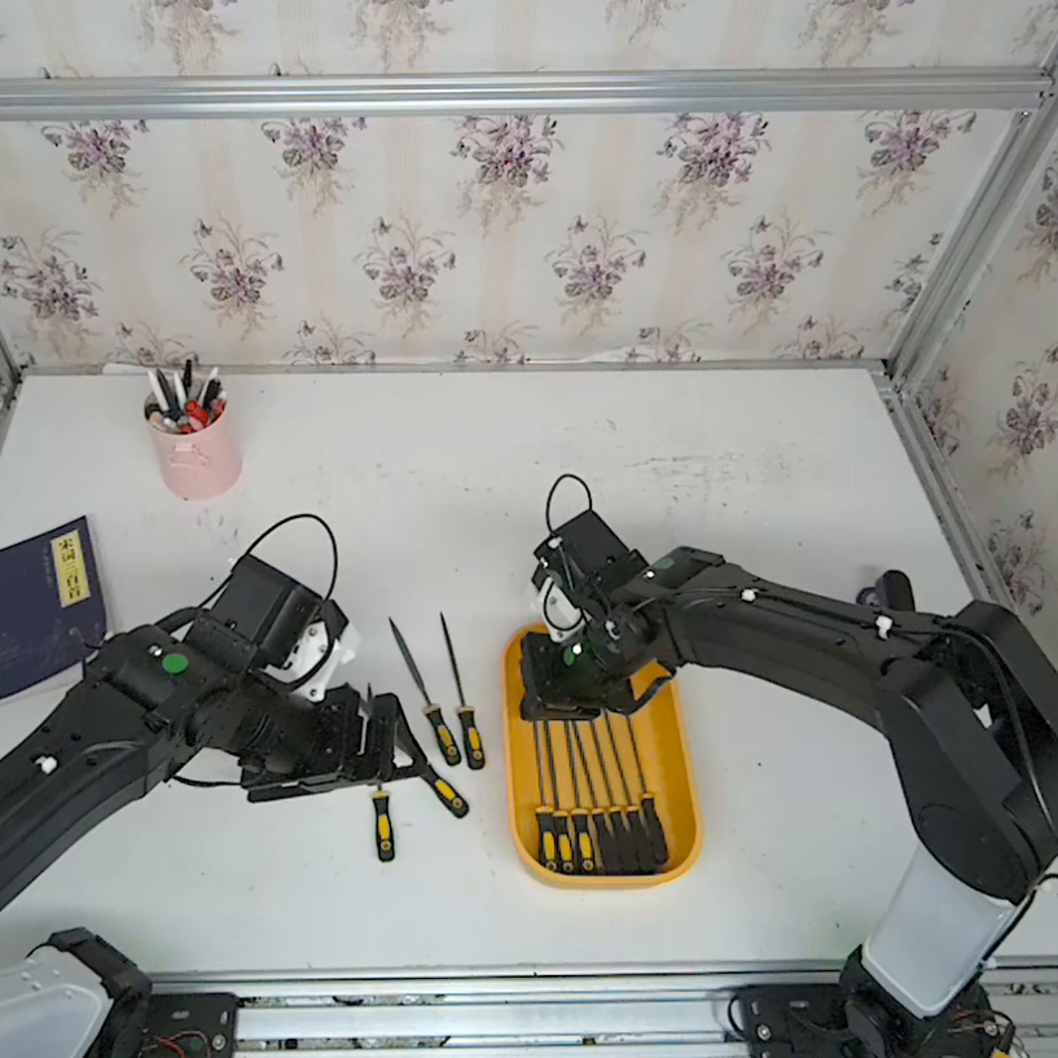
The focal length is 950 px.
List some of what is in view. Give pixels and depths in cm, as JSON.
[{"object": "pink pen cup", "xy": [203, 462], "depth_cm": 103.5}, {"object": "pens in cup", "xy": [180, 404], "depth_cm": 106.8}, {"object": "dark blue notebook", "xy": [39, 595], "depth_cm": 100.3}]
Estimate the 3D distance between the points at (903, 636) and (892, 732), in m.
0.057
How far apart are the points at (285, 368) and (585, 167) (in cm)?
46.3
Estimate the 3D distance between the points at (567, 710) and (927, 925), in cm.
30.2
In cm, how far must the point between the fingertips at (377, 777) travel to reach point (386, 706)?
10.0
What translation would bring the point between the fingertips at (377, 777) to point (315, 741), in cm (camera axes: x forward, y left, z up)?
-8.0, 4.1, 5.3
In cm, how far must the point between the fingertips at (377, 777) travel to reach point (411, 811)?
12.5
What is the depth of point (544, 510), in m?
0.773
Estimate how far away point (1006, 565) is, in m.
1.087
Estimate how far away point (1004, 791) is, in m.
0.472
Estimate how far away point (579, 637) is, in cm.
79.4
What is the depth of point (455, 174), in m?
1.065
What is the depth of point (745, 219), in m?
1.120
